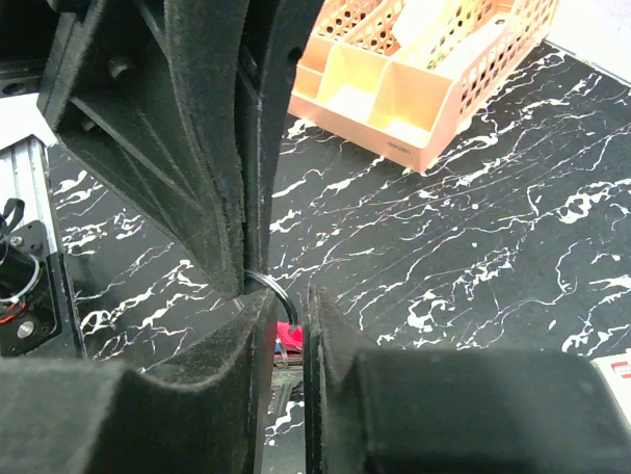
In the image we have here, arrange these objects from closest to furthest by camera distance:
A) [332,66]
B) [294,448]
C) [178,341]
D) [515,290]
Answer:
[294,448] < [515,290] < [178,341] < [332,66]

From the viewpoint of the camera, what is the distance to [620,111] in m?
0.475

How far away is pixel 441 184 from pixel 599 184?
0.523 ft

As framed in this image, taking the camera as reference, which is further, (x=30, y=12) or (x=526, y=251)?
(x=526, y=251)

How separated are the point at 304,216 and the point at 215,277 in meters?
0.344

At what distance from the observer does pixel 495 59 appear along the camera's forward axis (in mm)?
488

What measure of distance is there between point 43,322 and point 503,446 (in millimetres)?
557

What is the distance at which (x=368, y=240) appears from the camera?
1.465ft

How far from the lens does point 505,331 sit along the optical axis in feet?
1.202

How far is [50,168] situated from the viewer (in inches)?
25.00

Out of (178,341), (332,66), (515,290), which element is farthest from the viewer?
(332,66)

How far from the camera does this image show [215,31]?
3.39 inches

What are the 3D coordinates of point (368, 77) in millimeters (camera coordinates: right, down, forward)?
(66, -199, 513)

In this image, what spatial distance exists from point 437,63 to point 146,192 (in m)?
0.505

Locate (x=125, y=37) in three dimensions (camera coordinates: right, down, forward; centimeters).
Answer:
(-4.7, -4.9, 10.0)

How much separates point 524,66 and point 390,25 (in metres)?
0.187

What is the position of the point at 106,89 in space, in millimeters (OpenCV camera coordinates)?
(-60, -42, 117)

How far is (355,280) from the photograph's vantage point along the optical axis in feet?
1.389

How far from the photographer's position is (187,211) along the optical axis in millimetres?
132

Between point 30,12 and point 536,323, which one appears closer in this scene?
point 30,12

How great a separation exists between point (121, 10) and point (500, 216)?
16.38 inches

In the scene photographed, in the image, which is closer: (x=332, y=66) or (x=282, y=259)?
(x=282, y=259)

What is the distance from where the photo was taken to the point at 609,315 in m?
0.356
